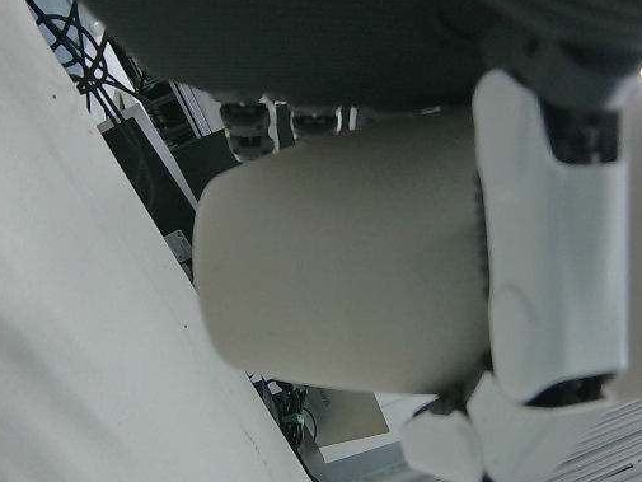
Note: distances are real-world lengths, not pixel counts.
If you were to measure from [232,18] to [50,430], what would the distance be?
27.3cm

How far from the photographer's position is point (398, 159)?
10.8 centimetres

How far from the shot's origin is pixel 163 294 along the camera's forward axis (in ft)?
1.838

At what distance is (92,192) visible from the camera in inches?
18.83

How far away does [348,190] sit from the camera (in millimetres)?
109

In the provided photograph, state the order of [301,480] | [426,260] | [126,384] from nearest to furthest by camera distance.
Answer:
[426,260], [126,384], [301,480]

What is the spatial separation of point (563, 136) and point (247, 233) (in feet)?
0.205

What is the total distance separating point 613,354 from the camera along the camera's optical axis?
0.260ft

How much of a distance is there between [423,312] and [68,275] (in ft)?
1.077

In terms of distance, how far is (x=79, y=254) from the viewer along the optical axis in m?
0.405

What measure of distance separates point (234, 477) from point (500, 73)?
1.789 feet

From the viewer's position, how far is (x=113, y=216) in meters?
0.508

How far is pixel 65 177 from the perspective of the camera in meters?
0.437

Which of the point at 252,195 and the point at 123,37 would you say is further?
the point at 252,195

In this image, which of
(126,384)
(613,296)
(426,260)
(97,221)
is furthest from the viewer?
(97,221)

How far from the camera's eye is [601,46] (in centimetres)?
6.3

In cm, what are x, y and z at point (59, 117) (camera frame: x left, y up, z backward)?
(21.0, 9.9, -47.2)

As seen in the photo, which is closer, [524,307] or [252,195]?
[524,307]

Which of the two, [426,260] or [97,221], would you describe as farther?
[97,221]

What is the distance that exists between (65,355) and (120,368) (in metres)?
0.068

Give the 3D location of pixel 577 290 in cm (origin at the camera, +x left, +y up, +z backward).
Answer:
(-3.3, -0.6, -7.7)

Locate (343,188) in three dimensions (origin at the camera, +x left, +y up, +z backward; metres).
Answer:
(-0.004, 0.010, -0.109)

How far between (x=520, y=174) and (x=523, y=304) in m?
0.018
